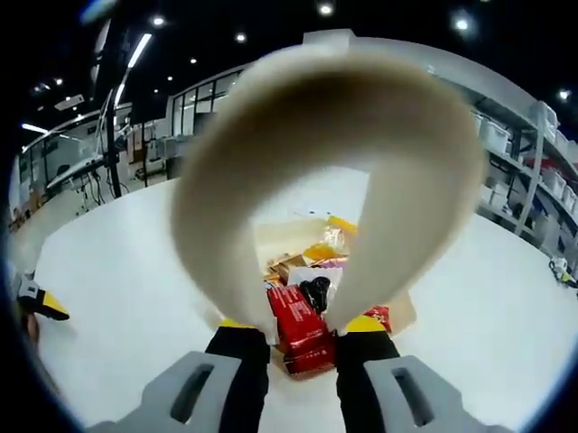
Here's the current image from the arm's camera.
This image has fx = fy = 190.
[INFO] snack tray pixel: 271,237
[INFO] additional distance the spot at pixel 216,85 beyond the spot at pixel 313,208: 297 centimetres.
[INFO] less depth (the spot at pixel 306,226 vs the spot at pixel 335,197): The spot at pixel 306,226.
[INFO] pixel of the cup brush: Can't see any cup brush.
